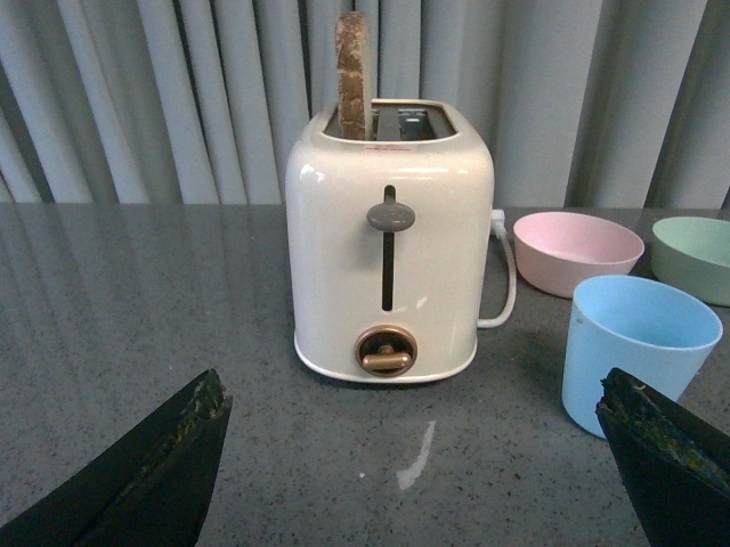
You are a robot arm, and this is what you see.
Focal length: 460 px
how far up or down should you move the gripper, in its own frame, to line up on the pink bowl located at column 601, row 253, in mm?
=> 134 millimeters down
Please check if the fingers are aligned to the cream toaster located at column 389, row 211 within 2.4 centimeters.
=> Yep
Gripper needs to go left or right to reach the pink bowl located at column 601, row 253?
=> Right
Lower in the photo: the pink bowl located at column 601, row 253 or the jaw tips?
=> The jaw tips
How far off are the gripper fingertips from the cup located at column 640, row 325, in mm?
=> About 254 millimeters
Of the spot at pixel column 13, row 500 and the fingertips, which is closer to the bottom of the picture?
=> The spot at pixel column 13, row 500
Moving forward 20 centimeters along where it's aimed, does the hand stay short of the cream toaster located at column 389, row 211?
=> Nope
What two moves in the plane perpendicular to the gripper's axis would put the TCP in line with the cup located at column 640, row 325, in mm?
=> 169 millimeters right and 101 millimeters down
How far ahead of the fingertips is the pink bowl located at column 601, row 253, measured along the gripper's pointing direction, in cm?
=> About 32.7 centimeters
